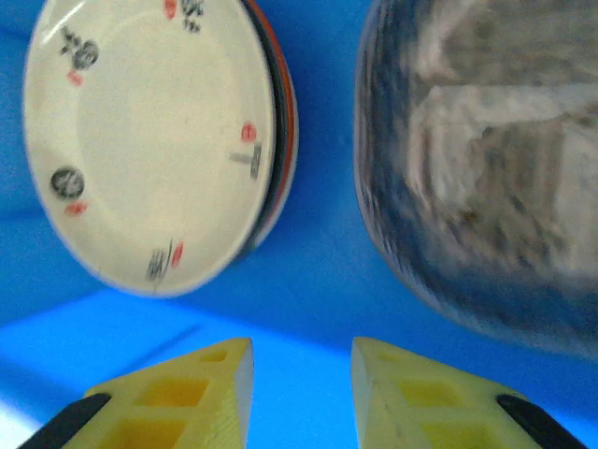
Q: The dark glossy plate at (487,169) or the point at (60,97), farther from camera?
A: The point at (60,97)
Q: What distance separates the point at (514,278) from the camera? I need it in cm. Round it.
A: 13 cm
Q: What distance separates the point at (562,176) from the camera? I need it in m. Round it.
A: 0.12 m
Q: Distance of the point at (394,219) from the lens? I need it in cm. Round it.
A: 14 cm
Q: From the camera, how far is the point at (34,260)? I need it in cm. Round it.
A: 21 cm
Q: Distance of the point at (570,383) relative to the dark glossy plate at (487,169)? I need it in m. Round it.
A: 0.09 m
